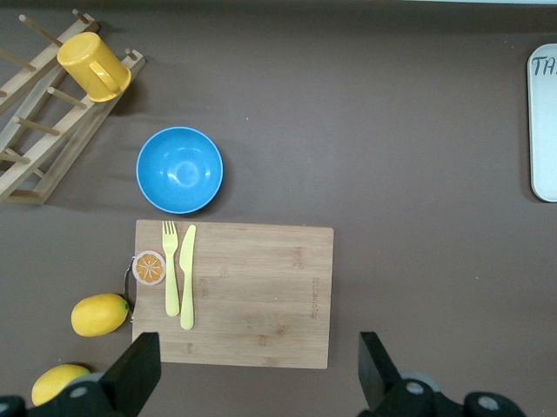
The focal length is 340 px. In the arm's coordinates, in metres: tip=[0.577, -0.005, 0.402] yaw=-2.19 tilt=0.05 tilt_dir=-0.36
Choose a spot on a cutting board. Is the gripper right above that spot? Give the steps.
Cutting board: pixel (262, 275)
Spot straight below the gripper: (278, 240)
Error right in the image ≈ -0.028 m
Error up in the image ≈ -0.058 m
Image right, in the arm's axes = (cos(yaw), sin(yaw)) = (cos(-2.19), sin(-2.19)) = (-0.580, -0.814)
Image up, in the arm's axes = (-sin(yaw), cos(yaw)) = (0.814, -0.580)
Move = error right × image right + error up × image up = -0.028 × (-0.580, -0.814) + (-0.058) × (0.814, -0.580) = (-0.031, 0.056) m
Goal = tip + move = (0.577, -0.005) + (-0.031, 0.056) = (0.546, 0.051) m
Length of the move = √((-0.031)² + 0.056²) = 0.064 m
Lined up (within 0.02 m)? 0.064 ≥ 0.02, so no
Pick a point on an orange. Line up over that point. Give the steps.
Orange: pixel (150, 265)
Spot straight below the gripper: (278, 240)
Error right in the image ≈ -0.213 m
Error up in the image ≈ -0.037 m
Image right, in the arm's axes = (cos(yaw), sin(yaw)) = (cos(-2.19), sin(-2.19)) = (-0.580, -0.814)
Image up, in the arm's axes = (-sin(yaw), cos(yaw)) = (0.814, -0.580)
Move = error right × image right + error up × image up = -0.213 × (-0.580, -0.814) + (-0.037) × (0.814, -0.580) = (0.093, 0.195) m
Goal = tip + move = (0.577, -0.005) + (0.093, 0.195) = (0.670, 0.190) m
Length of the move = √(0.093² + 0.195²) = 0.216 m
Lined up already (within 0.02 m)? 0.216 ≥ 0.02, so no
